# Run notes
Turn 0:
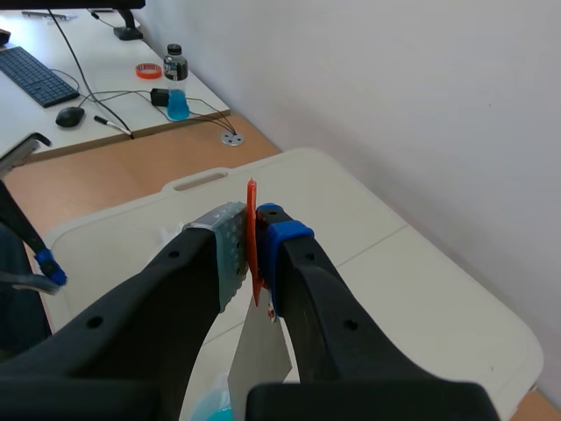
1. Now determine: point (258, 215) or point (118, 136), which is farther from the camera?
Point (118, 136) is the farther one.
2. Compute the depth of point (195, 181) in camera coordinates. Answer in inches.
24.6in, roughly.
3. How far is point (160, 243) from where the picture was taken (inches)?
It's roughly 20.2in from the lens.
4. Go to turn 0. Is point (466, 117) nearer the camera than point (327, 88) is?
yes
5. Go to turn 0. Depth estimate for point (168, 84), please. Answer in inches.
Point (168, 84) sits about 41.8in away.
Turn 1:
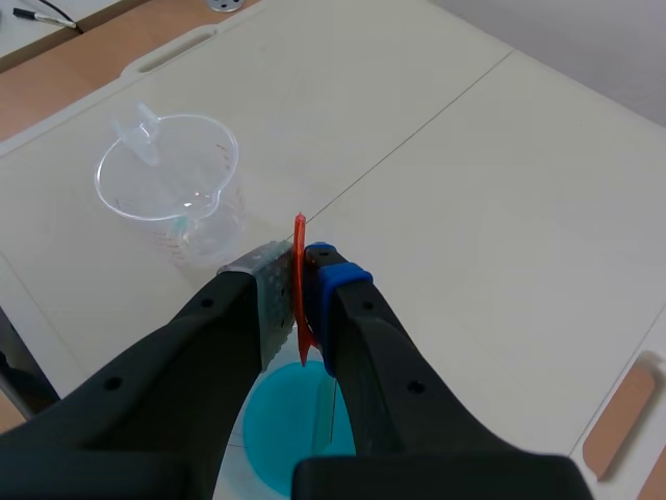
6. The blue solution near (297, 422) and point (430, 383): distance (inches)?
That's roughly 8.7in.
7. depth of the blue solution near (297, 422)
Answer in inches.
10.4in.
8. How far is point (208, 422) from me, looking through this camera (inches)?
Somewhere near 3.2in.
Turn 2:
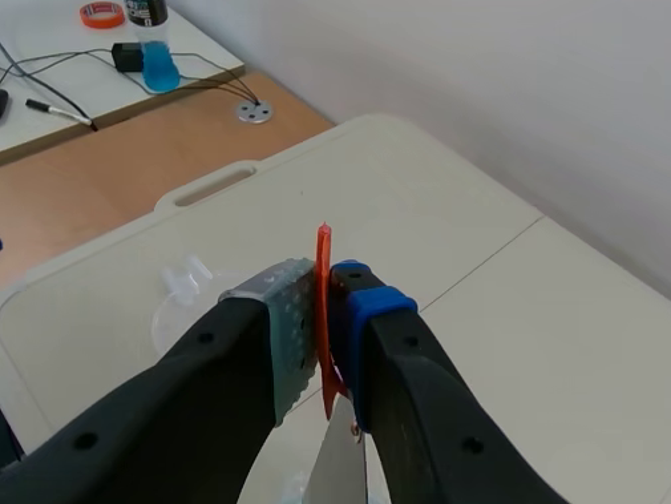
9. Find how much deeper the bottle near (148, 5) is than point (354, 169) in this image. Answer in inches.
About 12.6in further away.
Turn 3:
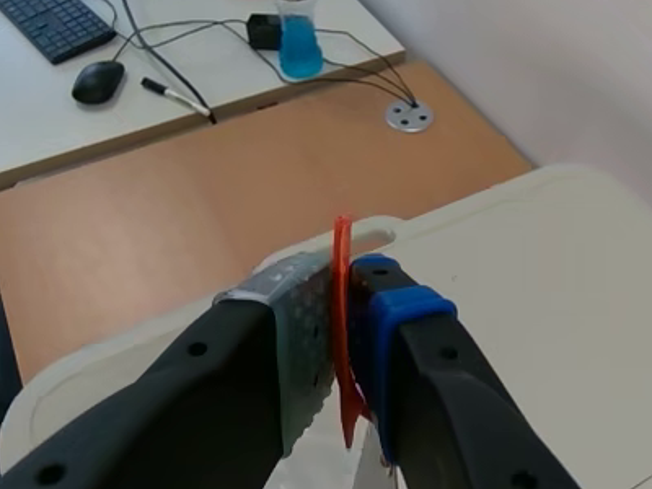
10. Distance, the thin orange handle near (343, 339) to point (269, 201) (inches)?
roughly 30.1in
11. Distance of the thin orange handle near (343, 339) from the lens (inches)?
Looks like 4.9in.
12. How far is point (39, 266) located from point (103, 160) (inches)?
Just about 7.6in.
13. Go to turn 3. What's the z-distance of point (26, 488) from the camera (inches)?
It's about 2.6in away.
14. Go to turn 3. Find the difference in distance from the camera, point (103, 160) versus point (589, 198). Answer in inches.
Something like 15.5in.
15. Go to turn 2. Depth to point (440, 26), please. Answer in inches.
Roughly 29.4in.
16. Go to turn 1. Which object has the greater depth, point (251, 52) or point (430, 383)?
Looks like point (251, 52).
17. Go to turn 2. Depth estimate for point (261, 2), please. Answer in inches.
It's 41.2in away.
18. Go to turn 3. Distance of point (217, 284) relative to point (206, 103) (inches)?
Estimated: 13.4in.
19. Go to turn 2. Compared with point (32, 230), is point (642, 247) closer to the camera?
yes
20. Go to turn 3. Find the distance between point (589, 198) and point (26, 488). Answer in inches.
Approximately 22.3in.
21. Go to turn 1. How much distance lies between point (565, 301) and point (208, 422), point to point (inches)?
Roughly 12.6in in a straight line.
